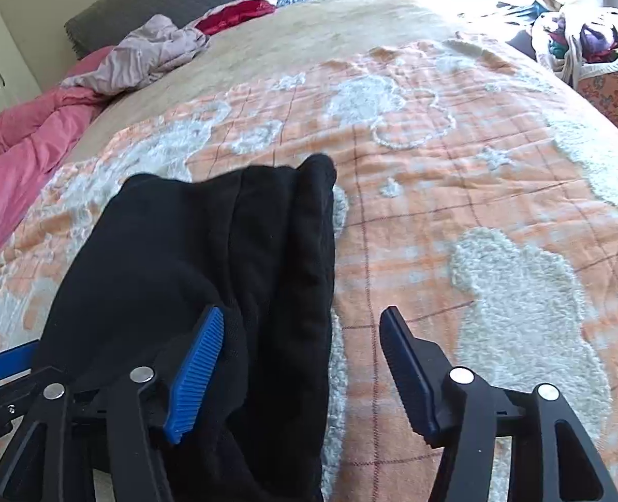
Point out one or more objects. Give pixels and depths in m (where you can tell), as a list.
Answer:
- mauve garment [149,54]: 0.843 m
- full bag [604,54]

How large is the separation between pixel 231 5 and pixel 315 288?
1.678m

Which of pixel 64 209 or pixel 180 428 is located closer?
pixel 180 428

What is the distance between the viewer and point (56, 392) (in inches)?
2.25

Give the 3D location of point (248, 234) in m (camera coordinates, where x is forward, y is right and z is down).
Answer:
(0.179, -0.035, -0.009)

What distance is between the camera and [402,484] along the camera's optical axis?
11.0 centimetres

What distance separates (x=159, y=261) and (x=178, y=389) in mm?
127

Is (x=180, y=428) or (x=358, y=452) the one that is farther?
(x=358, y=452)

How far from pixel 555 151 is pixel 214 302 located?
0.287 m

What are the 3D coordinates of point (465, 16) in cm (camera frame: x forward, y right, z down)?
(93.9, 67.0, -96.9)

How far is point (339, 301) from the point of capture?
187 millimetres

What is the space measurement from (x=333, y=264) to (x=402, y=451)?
111 millimetres

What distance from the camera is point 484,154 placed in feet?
0.744

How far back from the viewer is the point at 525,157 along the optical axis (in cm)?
21.1

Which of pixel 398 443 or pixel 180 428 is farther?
pixel 398 443

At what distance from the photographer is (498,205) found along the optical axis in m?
0.193

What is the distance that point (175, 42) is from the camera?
2.880 feet

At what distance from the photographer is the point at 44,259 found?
0.337m
